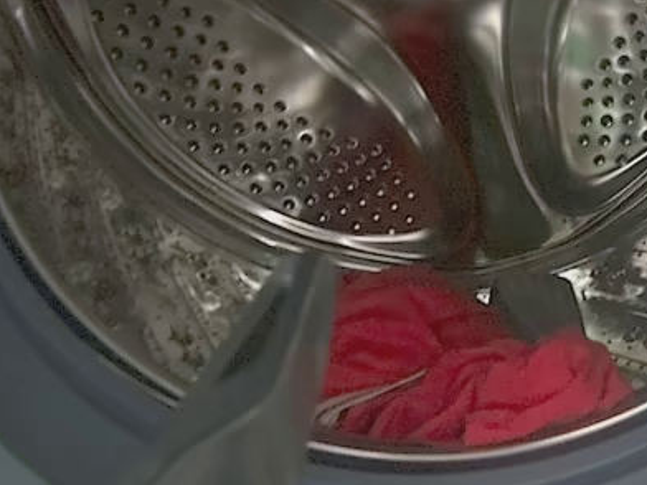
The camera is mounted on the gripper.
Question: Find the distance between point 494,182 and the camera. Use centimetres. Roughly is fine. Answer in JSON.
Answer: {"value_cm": 65}

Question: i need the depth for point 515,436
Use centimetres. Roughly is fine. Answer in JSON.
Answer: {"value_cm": 35}

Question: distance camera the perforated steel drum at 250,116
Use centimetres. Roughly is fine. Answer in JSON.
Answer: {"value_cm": 63}

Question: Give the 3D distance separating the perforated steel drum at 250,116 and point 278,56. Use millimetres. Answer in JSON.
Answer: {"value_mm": 52}

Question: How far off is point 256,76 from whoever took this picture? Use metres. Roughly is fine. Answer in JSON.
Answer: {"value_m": 0.62}

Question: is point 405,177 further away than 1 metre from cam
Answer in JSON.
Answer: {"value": false}

